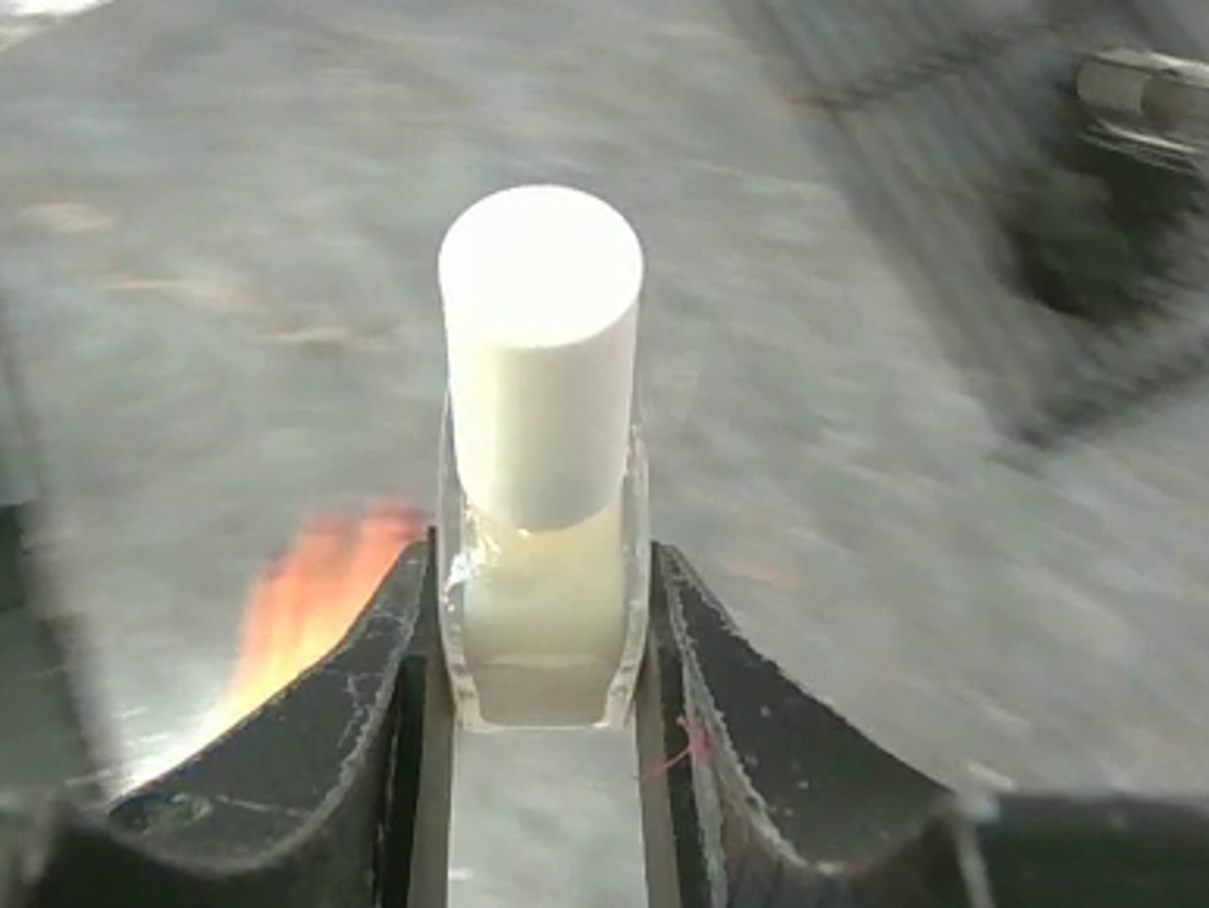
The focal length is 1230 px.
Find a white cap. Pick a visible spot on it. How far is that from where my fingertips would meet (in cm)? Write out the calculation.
Where the fingertips would meet: pixel (552, 578), depth ≈ 14.9 cm
White cap: pixel (543, 261), depth ≈ 9.3 cm
Forward = object depth - fingertip depth = 9.3 - 14.9 = -5.6 cm
Right of the fingertips ≈ 0.0 cm
Down from the fingertips ≈ -3.2 cm
Total distance = √(forward² + right² + down²) = √((-5.6)² + 0.0² + (-3.2)²) = 6.4 cm
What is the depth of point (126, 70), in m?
0.71
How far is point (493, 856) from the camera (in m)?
0.53
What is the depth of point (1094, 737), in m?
0.53
